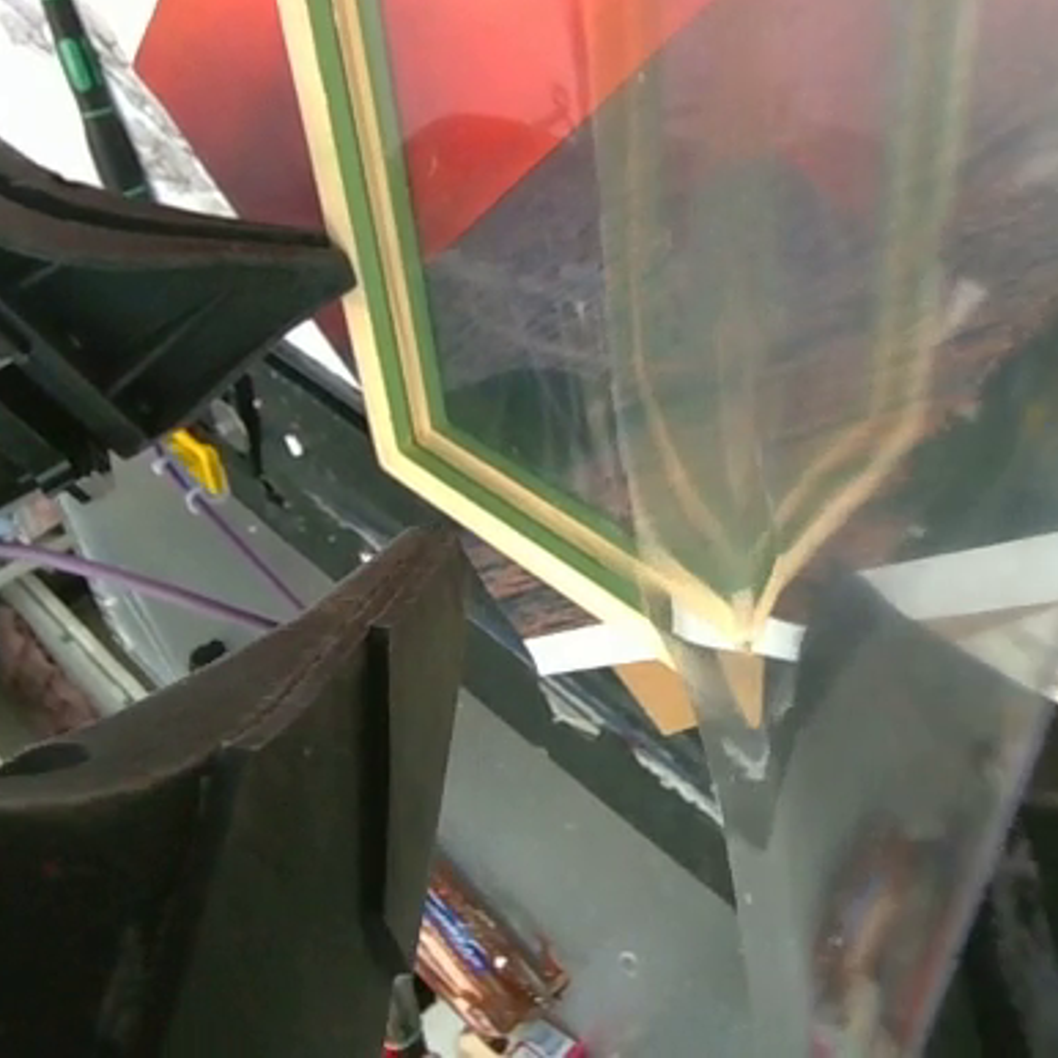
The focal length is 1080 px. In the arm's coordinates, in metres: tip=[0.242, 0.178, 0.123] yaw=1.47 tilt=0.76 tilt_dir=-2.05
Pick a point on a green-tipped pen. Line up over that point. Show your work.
Green-tipped pen: pixel (83, 86)
Going straight down, the gripper lands at: (981, 268)
Offset right in the picture ≈ -0.395 m
Offset up in the picture ≈ -0.044 m, ignoring height (the point only appears above the landing spot because of the viewpoint)
Picture right, in the arm's axes = (cos(yaw), sin(yaw)) = (cos(1.47), sin(1.47)) = (0.101, 0.995)
Picture up, in the arm's axes = (-sin(yaw), cos(yaw)) = (-0.995, 0.101)
Move = offset right × picture right + offset up × picture up = -0.395 × (0.101, 0.995) + (-0.044) × (-0.995, 0.101) = (0.004, -0.397) m
Target = tip + move = (0.242, 0.178) + (0.004, -0.397) = (0.246, -0.219) m
Length of the move = √(0.004² + (-0.397)²) = 0.397 m
Lined up already (within 0.02 m)? 0.397 ≥ 0.02, so no
